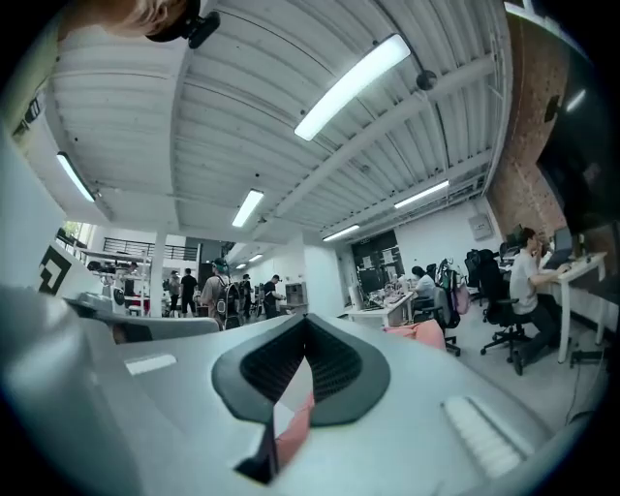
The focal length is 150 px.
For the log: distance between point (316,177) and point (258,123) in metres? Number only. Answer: 1.1
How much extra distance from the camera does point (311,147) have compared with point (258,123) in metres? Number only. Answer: 0.4
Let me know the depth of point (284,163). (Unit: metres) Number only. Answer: 2.0
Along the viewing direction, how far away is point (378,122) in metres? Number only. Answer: 1.4
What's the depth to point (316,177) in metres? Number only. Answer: 2.2
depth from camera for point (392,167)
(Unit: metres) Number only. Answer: 2.2
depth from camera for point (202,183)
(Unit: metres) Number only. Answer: 2.0
